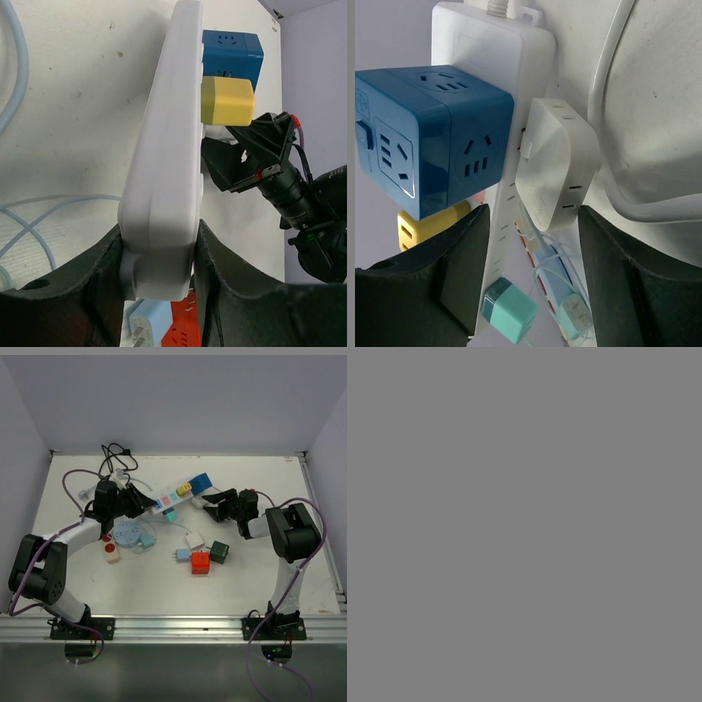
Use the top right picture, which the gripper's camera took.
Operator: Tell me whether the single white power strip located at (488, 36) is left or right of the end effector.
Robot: Looks like left.
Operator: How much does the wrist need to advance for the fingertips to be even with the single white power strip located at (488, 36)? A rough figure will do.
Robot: Roughly 6 centimeters ahead of the tips.
